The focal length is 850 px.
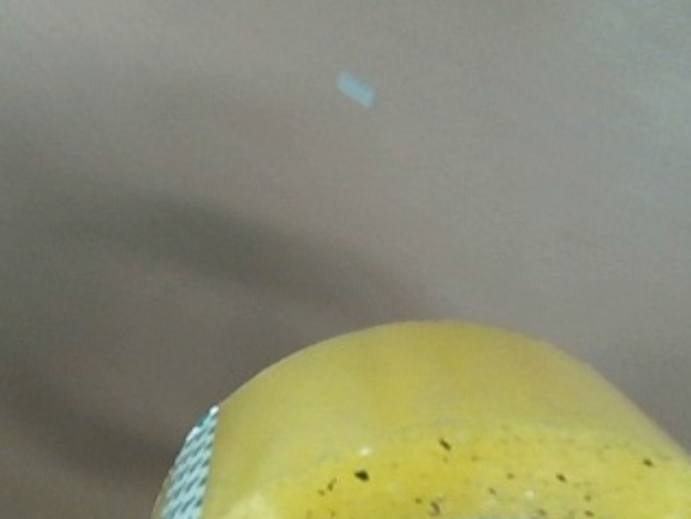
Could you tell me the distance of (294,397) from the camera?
13.2cm

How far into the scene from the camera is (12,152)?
311 mm

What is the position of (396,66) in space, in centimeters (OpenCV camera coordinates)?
(1.6, -6.5, 30.0)

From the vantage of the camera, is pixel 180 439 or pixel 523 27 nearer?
pixel 523 27

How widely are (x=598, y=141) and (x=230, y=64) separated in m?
0.127

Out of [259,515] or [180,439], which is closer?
[259,515]

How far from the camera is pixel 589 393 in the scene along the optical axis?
0.431ft

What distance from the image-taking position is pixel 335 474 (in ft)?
0.353

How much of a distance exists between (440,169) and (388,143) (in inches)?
0.80

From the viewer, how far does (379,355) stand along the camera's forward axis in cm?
13.6

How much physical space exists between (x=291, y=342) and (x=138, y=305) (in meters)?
0.060

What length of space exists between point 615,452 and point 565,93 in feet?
0.679

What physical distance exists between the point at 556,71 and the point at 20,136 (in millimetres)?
191

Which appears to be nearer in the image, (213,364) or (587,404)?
(587,404)

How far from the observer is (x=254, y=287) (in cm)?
31.4

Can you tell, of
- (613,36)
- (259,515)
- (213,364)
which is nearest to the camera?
(259,515)

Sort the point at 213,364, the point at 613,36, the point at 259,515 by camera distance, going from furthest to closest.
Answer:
the point at 213,364 → the point at 613,36 → the point at 259,515

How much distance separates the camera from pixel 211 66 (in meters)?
0.304

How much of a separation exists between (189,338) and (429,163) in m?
0.109

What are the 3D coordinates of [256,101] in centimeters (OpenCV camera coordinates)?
(-3.2, -5.5, 30.5)

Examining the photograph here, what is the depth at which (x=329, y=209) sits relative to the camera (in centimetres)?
30.8

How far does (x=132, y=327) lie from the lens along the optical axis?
1.045ft

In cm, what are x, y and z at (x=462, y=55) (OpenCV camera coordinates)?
(3.8, -6.7, 29.8)
